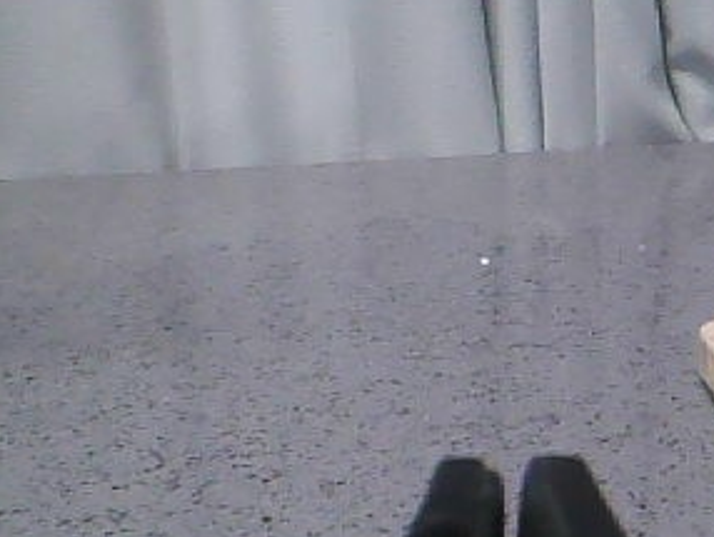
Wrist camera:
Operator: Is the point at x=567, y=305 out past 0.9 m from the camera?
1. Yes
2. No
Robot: 2
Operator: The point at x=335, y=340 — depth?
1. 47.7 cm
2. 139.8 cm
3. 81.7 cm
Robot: 1
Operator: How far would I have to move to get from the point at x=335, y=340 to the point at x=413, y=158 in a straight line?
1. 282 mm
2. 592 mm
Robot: 1
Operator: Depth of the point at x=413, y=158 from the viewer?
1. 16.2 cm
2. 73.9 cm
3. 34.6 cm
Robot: 2
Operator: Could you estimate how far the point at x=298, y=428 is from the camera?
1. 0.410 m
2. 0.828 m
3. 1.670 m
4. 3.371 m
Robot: 1
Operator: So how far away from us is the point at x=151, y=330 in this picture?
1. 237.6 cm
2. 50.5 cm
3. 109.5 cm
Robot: 2
